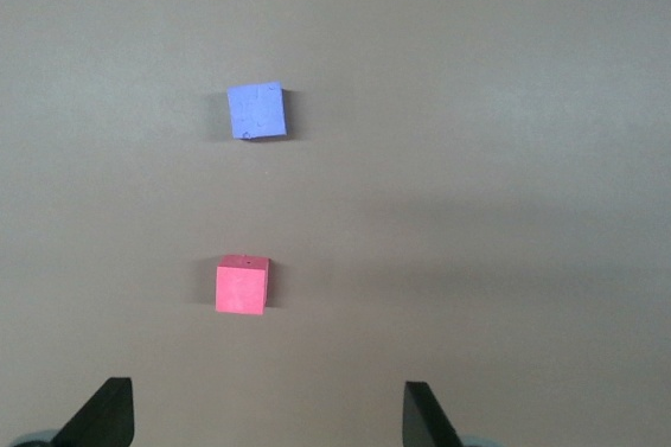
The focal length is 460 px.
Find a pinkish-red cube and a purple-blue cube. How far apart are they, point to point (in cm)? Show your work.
Pinkish-red cube: at (242, 275), depth ≈ 56.8 cm
Purple-blue cube: at (255, 104), depth ≈ 53.0 cm
Difference across the image ≈ 20.1 cm
Depth difference = 56.8 − 53.0 = 3.8 cm
Straight-line distance = √(difference across the image² + depth difference²) = √(20.1² + 3.8²) = 20.5 cm
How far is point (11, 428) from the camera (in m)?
0.674
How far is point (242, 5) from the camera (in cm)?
56.3
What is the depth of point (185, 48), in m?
0.573
